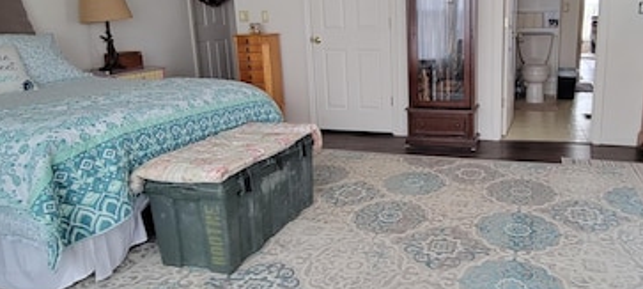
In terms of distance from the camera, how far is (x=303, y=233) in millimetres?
2572

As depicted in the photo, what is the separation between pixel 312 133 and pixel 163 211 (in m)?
0.89

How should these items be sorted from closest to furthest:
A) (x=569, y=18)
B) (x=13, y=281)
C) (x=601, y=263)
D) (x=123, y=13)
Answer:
(x=601, y=263), (x=13, y=281), (x=123, y=13), (x=569, y=18)

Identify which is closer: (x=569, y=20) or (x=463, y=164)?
(x=463, y=164)

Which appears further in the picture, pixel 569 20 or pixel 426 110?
pixel 569 20

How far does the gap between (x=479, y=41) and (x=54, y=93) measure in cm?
301

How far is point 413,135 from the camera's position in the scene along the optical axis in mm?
3974

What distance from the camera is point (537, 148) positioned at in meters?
3.65

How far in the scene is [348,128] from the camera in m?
4.63

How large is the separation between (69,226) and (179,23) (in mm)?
3640

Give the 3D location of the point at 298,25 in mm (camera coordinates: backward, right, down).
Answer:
(-4568, -189, -1145)

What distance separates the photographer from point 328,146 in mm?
4196

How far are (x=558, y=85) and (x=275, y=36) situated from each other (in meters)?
3.69

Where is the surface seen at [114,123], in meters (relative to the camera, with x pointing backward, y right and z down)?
(-2.25, -0.86, -0.10)

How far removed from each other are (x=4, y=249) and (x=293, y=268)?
1176mm

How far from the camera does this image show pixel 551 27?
217 inches

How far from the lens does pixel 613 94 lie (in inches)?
137

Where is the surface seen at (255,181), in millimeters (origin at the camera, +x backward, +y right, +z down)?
(-2338, -283, 169)

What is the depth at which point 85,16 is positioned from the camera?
4173 millimetres

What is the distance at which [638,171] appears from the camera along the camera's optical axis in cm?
295

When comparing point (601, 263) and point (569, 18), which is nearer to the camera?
point (601, 263)

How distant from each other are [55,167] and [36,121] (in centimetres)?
25

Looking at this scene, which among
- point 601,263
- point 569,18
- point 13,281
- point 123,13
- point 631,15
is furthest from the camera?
point 569,18
